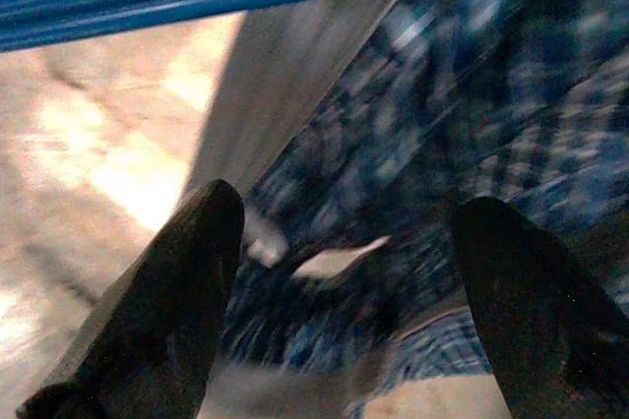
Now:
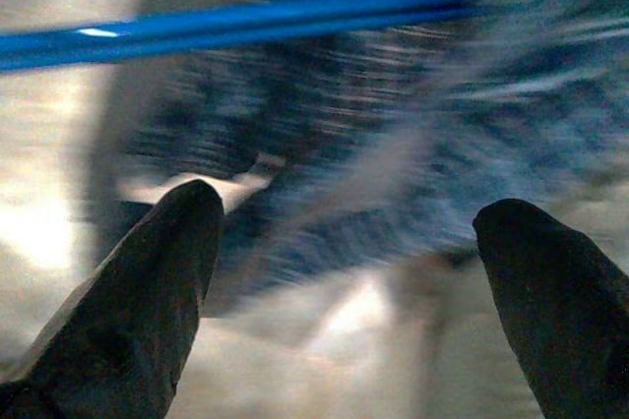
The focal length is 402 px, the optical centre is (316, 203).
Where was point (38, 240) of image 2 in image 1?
[146, 204]
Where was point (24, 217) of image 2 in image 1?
[135, 183]
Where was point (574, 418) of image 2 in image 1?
on the gripper
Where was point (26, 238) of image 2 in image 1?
[136, 201]
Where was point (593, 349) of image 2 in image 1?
on the gripper
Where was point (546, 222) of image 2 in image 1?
on the gripper
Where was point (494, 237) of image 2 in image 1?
on the gripper
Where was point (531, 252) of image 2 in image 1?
on the gripper
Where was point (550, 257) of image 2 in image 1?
on the gripper
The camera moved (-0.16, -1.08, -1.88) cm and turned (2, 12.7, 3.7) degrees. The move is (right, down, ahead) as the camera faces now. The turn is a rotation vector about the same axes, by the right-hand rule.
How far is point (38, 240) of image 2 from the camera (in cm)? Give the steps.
Match in image 1: (146, 204)
Lens distortion: small
Without the rotation = (146, 204) rotated by (-2, -12.7, -3.7) degrees = (29, 235)
Disparity in x = 29 - 38 = -9 px, too small to triangulate
Depth by eye ~ 68.4 cm
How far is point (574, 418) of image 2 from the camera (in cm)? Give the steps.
Match in image 1: it moves with the camera, so can't triangulate
Depth by eye ~ 6.8 cm
